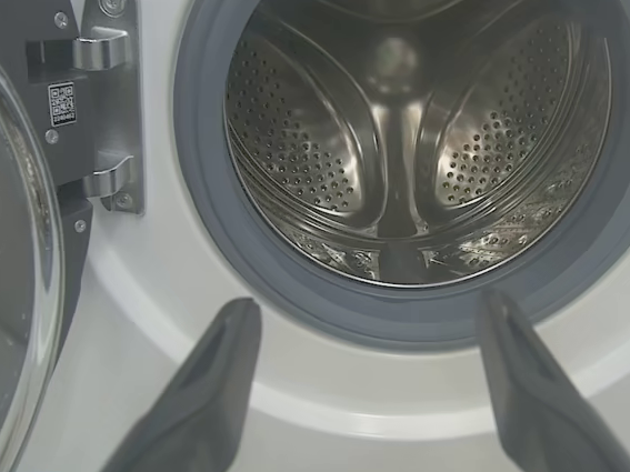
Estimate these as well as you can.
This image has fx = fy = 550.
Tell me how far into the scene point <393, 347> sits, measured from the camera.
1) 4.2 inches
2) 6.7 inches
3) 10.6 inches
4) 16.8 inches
4)
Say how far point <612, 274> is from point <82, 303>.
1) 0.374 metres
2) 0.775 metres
1)
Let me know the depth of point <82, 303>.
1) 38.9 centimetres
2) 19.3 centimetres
1)
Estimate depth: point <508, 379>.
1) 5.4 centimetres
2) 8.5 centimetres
2)
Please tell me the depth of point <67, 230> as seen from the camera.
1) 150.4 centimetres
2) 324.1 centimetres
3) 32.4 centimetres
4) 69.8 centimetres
3)
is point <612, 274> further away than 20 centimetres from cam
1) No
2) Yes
2)
